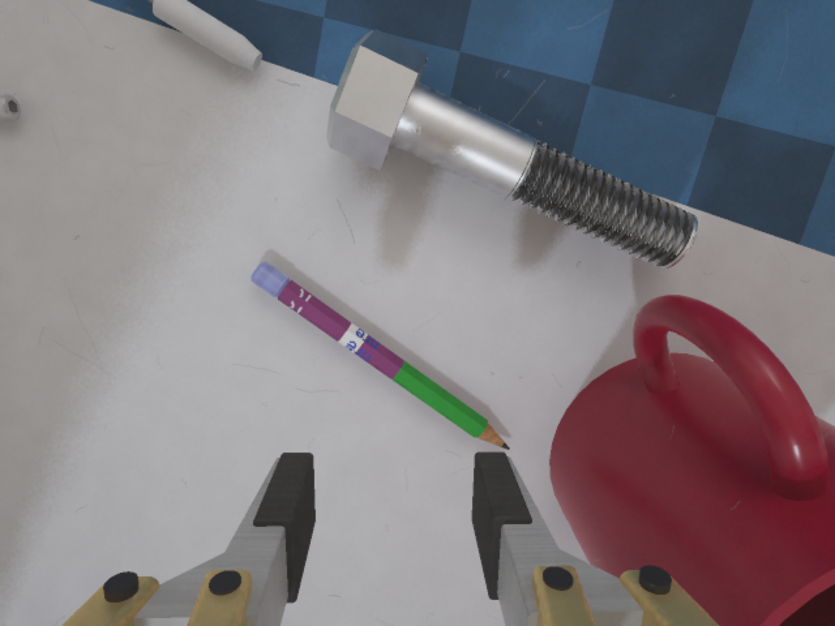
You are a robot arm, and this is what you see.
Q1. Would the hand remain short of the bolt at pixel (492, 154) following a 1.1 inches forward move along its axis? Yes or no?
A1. Yes

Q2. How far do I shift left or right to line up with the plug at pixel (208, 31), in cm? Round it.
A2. Left: 5 centimeters

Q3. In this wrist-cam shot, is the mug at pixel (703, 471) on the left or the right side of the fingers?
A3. Right

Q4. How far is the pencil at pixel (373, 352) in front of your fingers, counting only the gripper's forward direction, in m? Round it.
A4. 0.07 meters

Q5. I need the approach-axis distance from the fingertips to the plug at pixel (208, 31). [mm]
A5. 66 millimeters

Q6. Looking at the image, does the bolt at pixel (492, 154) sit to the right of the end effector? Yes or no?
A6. Yes

